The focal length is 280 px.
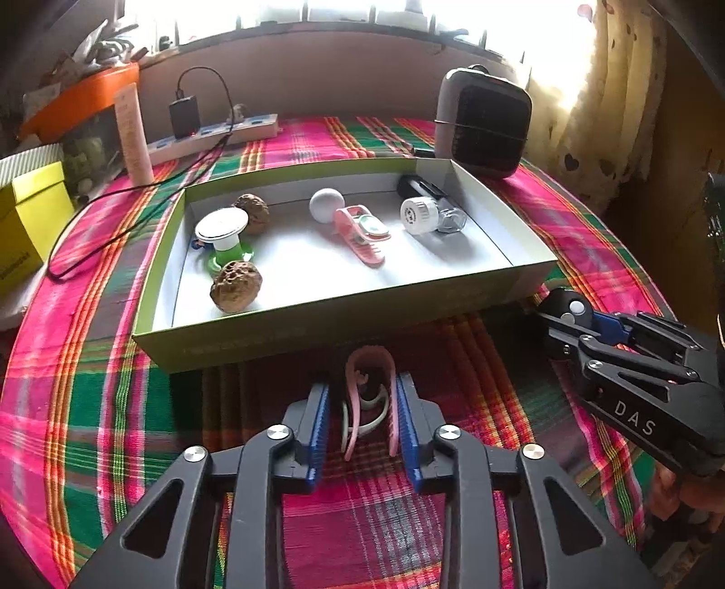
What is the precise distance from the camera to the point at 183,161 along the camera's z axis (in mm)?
306

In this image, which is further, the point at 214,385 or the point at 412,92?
the point at 412,92

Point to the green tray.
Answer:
[316, 322]

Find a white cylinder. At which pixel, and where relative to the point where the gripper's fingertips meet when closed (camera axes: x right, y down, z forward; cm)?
[422, 214], offset (4.2, -9.9, 5.3)

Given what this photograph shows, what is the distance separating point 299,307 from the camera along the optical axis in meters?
0.109

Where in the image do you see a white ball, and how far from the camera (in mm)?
[326,204], 190 mm

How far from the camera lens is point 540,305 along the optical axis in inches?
5.98

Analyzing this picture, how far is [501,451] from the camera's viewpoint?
71 mm

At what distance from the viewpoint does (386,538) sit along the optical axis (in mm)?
85

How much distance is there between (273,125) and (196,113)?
145mm

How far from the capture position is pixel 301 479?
0.064 m

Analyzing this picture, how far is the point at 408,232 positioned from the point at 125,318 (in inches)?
8.48

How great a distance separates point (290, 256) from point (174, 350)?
3.90 inches

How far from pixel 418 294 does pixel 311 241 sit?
96 millimetres

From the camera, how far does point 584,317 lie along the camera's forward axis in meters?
0.128

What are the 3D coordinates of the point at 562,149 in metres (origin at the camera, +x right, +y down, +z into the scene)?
(0.549, -0.433, 0.526)

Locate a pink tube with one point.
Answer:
(132, 136)

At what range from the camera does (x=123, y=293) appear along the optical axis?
15.1cm

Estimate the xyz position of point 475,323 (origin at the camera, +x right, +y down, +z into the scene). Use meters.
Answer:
(0.067, 0.010, 0.156)

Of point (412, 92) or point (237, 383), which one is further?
point (412, 92)

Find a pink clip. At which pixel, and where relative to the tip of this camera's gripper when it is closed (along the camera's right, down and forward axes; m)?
(363,236), offset (0.001, -0.078, 0.038)
